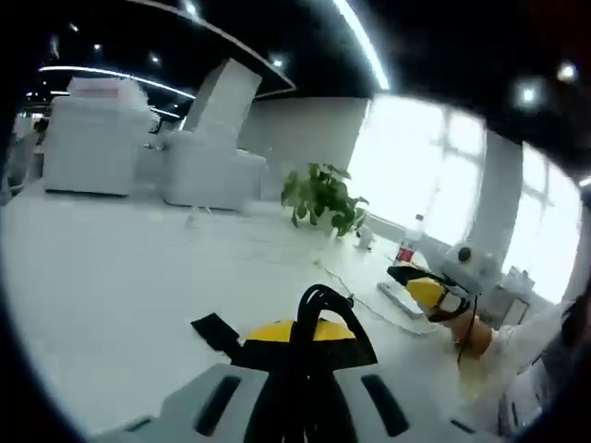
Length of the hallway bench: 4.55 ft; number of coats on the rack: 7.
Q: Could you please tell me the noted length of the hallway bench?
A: The hallway bench is noted as 4.55 ft long.
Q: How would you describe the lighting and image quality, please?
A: The image is somewhat blurry, with overexposed windows and dark corners.
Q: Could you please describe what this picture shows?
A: A wide-angle view over a white table in a bright room, with white boxes, a leafy green plant, a bottle and a person's arm beside a yellow and black device, and gripper parts along the bottom edge.
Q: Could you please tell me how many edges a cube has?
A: Twelve edges.
Q: What depth does the camera see the potted plant at pixel x=323, y=198 at?
A: It's about 84.1 centimetres away.
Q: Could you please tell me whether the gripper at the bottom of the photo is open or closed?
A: It looks open.
Q: The red-labelled bottle at pixel x=406, y=249 is how far from the camera?
A: About 64.1 centimetres from the camera.
Q: How long would a straight line from the spot at x=229, y=331 to the red-labelled bottle at pixel x=406, y=249 be?
A: About 65.8 centimetres.
